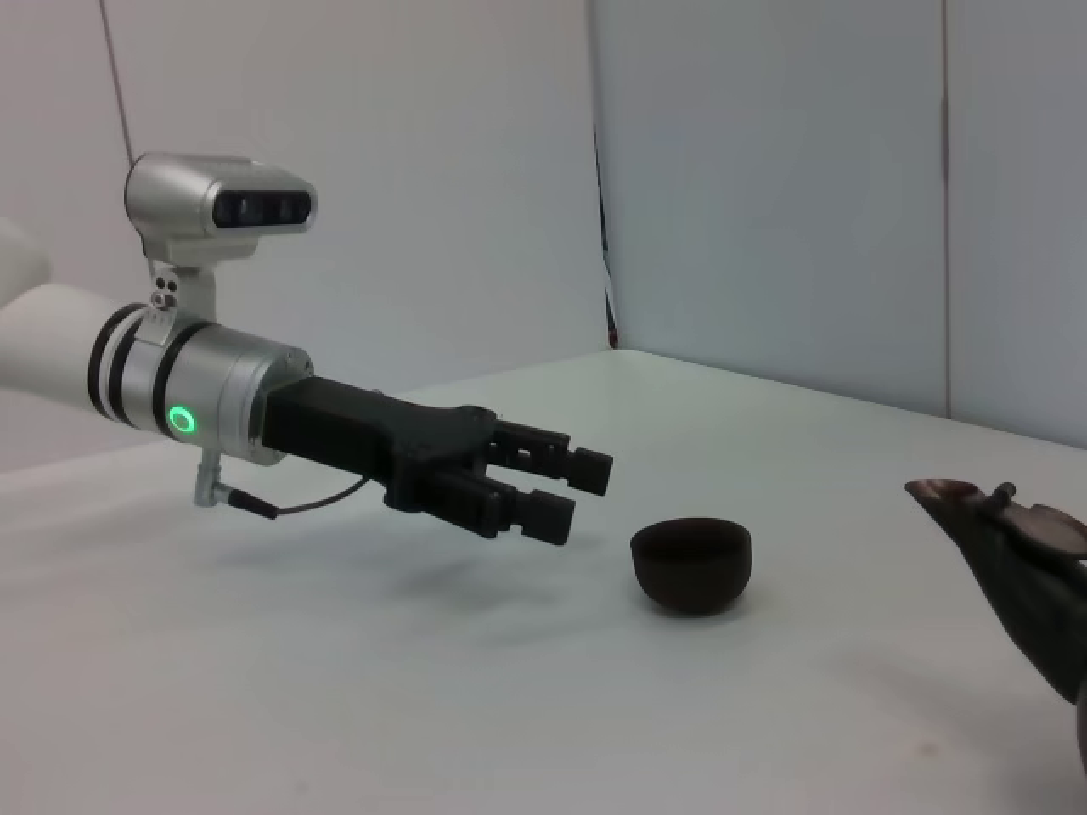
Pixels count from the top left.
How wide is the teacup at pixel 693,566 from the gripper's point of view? 4.9cm
